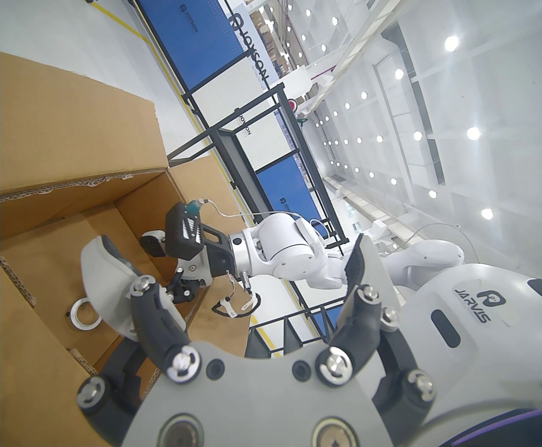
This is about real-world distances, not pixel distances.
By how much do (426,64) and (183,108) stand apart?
4557 millimetres

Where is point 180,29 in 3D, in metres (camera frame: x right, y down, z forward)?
(-1.023, -2.556, 2.450)

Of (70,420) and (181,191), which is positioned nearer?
(70,420)

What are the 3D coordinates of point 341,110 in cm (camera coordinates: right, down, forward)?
(247.5, -347.6, 593.2)

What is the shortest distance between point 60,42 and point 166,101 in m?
1.134

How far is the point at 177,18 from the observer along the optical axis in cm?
240.5

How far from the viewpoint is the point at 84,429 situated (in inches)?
5.18

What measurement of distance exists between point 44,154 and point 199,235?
165 millimetres

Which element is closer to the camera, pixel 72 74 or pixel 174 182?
pixel 72 74

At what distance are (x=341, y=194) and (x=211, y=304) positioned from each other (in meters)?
6.826

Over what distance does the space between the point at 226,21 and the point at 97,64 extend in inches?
71.90

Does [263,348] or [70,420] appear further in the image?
[263,348]

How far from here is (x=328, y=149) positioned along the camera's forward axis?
658.5cm

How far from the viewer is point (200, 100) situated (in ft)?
9.037

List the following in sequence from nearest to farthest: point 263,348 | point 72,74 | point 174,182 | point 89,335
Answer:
point 72,74, point 89,335, point 174,182, point 263,348

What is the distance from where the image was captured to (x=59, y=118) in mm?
191

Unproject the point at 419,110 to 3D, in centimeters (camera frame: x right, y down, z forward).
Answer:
(344.4, -249.8, 412.3)

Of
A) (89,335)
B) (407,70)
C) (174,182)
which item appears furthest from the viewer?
(407,70)

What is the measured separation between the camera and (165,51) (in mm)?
2559

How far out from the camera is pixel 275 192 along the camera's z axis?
10.297 ft

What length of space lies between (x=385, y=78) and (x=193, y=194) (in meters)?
5.944

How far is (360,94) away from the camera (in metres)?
5.074

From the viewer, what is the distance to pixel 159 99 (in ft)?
6.974
